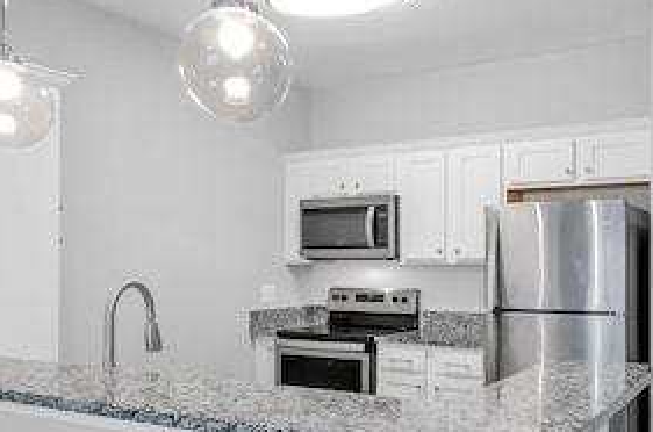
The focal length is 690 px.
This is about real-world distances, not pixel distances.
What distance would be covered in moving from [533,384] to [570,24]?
2.82 m

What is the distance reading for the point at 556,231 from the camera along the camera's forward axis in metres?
3.36

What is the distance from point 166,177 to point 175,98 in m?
0.47

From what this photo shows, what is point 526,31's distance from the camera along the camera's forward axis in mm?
3907

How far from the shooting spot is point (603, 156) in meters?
3.70

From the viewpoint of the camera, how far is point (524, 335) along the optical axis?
3410 mm

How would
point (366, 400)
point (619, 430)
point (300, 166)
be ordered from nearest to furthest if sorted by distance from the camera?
1. point (366, 400)
2. point (619, 430)
3. point (300, 166)

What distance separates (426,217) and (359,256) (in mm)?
522

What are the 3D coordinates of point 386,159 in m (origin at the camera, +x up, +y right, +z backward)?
(0.36, 0.42, -4.56)

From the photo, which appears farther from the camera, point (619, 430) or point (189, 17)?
point (189, 17)

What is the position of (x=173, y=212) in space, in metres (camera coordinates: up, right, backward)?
(0.01, -0.84, -4.16)

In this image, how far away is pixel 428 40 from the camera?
4203 millimetres

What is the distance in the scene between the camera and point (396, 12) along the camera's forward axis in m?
3.80

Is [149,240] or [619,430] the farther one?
[149,240]

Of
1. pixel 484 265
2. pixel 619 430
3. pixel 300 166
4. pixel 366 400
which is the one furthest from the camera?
pixel 300 166

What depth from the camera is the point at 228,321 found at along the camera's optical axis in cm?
448

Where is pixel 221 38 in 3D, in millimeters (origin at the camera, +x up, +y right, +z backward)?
(390, -217, -1628)

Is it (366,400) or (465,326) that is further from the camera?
(465,326)

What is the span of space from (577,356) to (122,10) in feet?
9.61

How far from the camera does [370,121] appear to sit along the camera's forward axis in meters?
5.04

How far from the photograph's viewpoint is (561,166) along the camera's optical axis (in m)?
3.84

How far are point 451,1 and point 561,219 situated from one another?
1.24 m

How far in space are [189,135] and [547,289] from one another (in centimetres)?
227
